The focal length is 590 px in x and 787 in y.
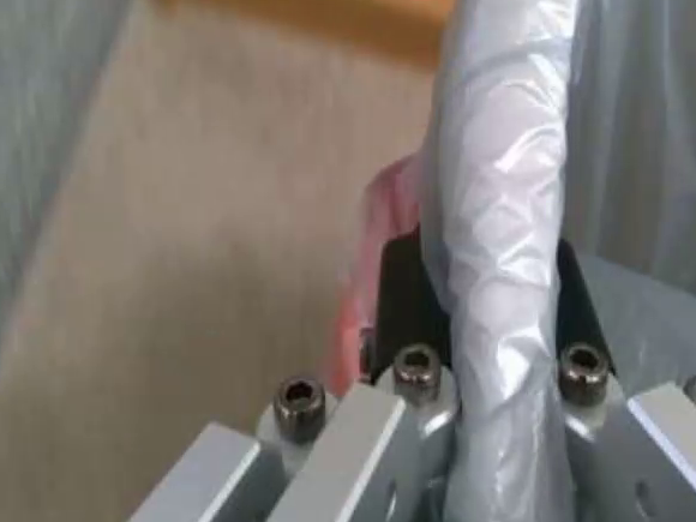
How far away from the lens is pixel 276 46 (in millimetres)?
527

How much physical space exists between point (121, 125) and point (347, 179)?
0.178 metres

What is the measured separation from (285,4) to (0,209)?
0.243m

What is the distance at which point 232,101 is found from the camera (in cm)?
49.9

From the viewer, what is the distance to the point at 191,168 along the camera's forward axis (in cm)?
47.0

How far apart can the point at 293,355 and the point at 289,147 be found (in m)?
0.137

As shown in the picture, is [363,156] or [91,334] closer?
[91,334]

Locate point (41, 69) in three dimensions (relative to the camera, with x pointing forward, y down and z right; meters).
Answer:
(0.485, -0.115, -0.241)

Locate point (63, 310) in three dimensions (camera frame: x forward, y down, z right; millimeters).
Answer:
(416, 24, -189)

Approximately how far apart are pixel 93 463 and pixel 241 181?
0.181 m

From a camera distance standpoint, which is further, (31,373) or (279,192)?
(279,192)

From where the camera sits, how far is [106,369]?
40.6 centimetres

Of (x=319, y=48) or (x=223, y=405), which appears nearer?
(x=223, y=405)

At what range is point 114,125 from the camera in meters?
0.474

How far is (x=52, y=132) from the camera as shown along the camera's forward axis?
46.5 centimetres

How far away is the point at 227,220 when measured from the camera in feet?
1.502

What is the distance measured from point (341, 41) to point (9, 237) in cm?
28.1

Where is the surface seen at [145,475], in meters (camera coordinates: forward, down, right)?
(0.383, 0.099, -0.123)

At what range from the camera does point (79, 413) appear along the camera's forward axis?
39.3cm

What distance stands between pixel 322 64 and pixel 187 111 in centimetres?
12.0

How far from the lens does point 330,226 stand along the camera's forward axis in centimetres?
47.1
